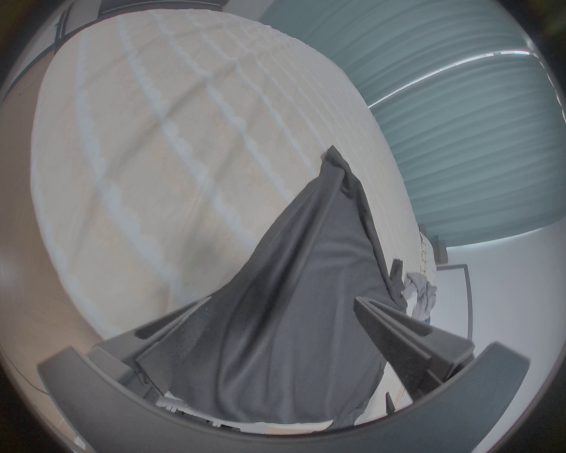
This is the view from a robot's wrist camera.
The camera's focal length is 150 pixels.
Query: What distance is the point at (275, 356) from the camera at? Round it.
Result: 0.13 m
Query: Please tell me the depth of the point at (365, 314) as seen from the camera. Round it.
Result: 0.07 m
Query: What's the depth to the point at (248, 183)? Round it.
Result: 0.16 m
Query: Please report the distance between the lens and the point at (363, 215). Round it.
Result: 0.29 m
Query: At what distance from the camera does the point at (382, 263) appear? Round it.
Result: 0.32 m
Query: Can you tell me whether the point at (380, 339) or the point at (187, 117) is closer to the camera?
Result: The point at (380, 339)
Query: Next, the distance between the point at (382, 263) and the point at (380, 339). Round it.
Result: 0.33 m
